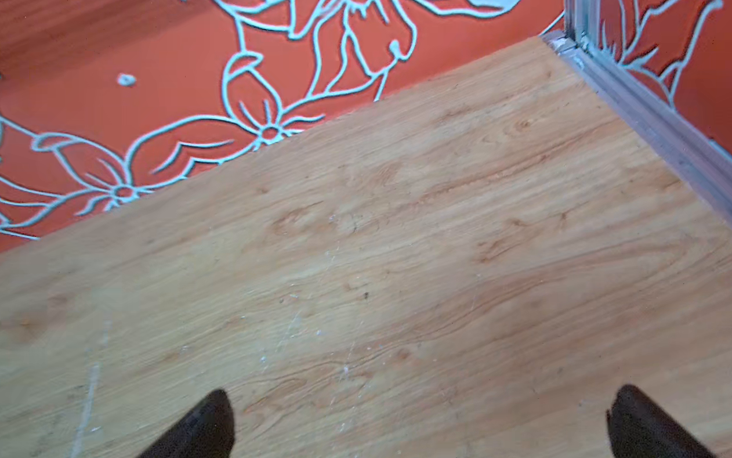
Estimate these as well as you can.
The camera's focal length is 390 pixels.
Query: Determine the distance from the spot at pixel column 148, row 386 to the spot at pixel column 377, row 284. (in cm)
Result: 21.8
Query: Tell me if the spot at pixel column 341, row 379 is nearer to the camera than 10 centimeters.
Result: nope
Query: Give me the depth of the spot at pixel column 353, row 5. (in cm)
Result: 46.4
